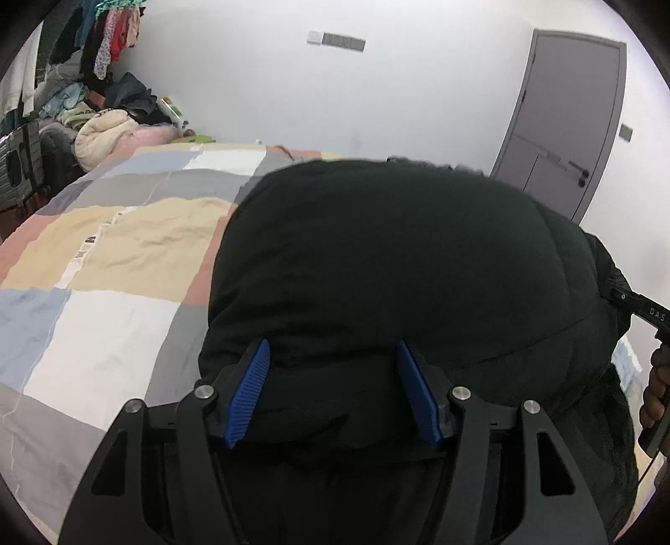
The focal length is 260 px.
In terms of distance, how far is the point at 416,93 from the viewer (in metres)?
1.28

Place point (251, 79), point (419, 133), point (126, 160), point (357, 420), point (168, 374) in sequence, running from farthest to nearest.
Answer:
point (419, 133), point (251, 79), point (126, 160), point (168, 374), point (357, 420)

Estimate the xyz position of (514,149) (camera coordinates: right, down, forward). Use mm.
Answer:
(1348, -945, 1375)

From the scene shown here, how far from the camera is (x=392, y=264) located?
0.11 m

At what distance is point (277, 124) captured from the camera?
1374 mm

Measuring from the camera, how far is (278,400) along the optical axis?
97 mm

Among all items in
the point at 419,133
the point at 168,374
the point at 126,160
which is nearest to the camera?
the point at 168,374

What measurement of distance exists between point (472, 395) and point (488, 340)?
0.162 feet

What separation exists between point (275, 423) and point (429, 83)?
1850mm

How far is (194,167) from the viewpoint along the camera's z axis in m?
0.50

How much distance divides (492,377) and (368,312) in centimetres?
6.7

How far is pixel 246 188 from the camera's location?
18.37 inches

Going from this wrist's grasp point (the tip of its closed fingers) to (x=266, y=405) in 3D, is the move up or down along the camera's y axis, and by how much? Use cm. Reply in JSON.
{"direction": "down", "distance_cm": 1.9}

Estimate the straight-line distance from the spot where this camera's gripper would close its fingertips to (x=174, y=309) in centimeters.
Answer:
19.7

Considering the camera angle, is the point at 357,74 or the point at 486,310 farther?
the point at 357,74

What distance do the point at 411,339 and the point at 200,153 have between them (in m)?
0.70

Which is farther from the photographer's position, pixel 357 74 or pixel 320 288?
pixel 357 74

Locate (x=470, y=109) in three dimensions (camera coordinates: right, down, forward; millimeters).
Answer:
(962, -1172, 1329)

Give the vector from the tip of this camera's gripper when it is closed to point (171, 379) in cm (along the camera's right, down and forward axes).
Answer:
(-14.0, 5.4, 5.0)

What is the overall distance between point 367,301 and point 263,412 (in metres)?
0.07

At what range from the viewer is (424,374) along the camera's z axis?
7.8 cm

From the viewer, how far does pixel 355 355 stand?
4.26 inches

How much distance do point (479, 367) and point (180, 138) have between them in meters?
1.70

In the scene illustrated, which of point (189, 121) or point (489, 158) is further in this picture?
point (489, 158)

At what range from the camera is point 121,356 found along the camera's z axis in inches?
6.91

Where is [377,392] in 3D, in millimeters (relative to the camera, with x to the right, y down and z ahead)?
(18, 46, 95)

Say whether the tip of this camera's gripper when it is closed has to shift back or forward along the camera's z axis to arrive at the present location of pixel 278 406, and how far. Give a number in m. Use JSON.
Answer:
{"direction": "back", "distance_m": 0.035}
